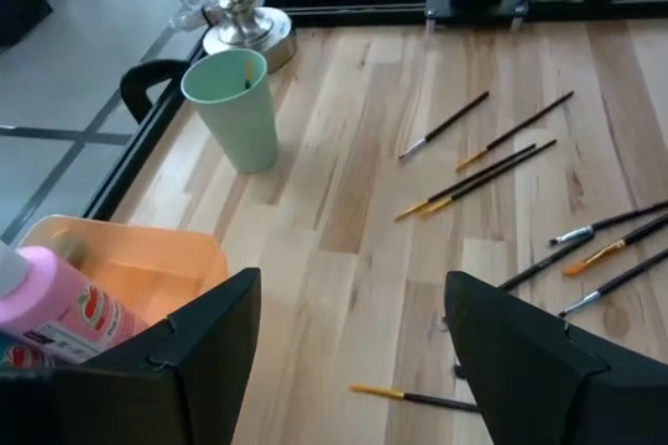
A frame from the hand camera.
<question>If this photo were rotated a quarter turn clockwise, would the tall pink bottle at x=37, y=300 end up above or below the thin dark paintbrush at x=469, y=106?
A) below
B) above</question>
<answer>B) above</answer>
<question>Suppose someone stood far beyond both objects, looking straight back toward the camera. Which would be farther from them, the thin dark paintbrush or the tall pink bottle at x=37, y=300?
A) the thin dark paintbrush
B) the tall pink bottle</question>
<answer>B) the tall pink bottle</answer>
<question>If I crop a thin strip at a time from the right side, which of the tall pink bottle at x=37, y=300 or the thin dark paintbrush stays in the picture longer?
A) the thin dark paintbrush
B) the tall pink bottle</question>
<answer>B) the tall pink bottle</answer>
<question>Suppose the image is mirrored top-to-bottom; is the thin dark paintbrush then positioned higher in it than the tall pink bottle at x=37, y=300?
A) yes
B) no</question>
<answer>B) no</answer>
<question>If you convert top-origin pixel y to y-up coordinates using y' = height - y, which has the smaller y', the thin dark paintbrush or the tall pink bottle at x=37, y=300?
A) the tall pink bottle
B) the thin dark paintbrush</question>
<answer>A) the tall pink bottle</answer>
